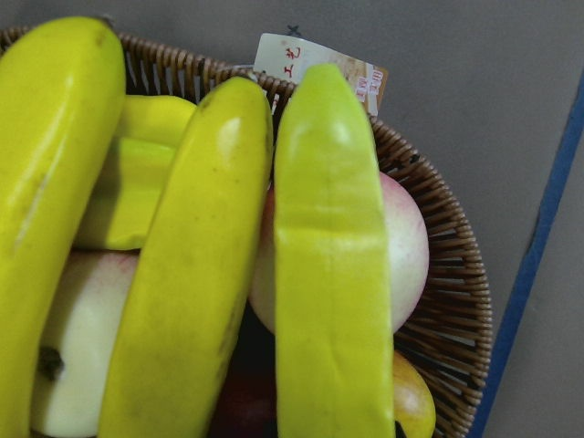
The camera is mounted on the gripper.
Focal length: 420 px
Depth to pixel (172,278), please. Roughly is fine. Answer in a sentence.
The camera is separated from pixel (172,278) by 13 centimeters.
Depth to pixel (93,28), please. Roughly is fine. Answer in a sentence.
The camera is separated from pixel (93,28) by 14 centimeters.
Depth to pixel (5,240), please. Roughly is fine. Answer in a sentence.
The camera is separated from pixel (5,240) by 12 centimeters.
Depth to pixel (48,294), please. Roughly is fine. Answer in a sentence.
The camera is separated from pixel (48,294) by 13 centimeters.
Depth to pixel (85,97), please. Roughly is fine. Answer in a sentence.
The camera is separated from pixel (85,97) by 13 centimeters.
Depth to pixel (158,58), please. Roughly is fine. Answer in a sentence.
The camera is separated from pixel (158,58) by 19 centimeters.
Give an estimate of the distance between pixel (5,240) and pixel (3,373). Roughly is fine. Answer in a sentence.
The Euclidean distance from pixel (5,240) to pixel (3,373) measures 4 centimeters.
What's the distance to pixel (3,373) from the camera position? Roughly is fine. Answer in a sentence.
From the lens, pixel (3,373) is about 12 centimeters away.
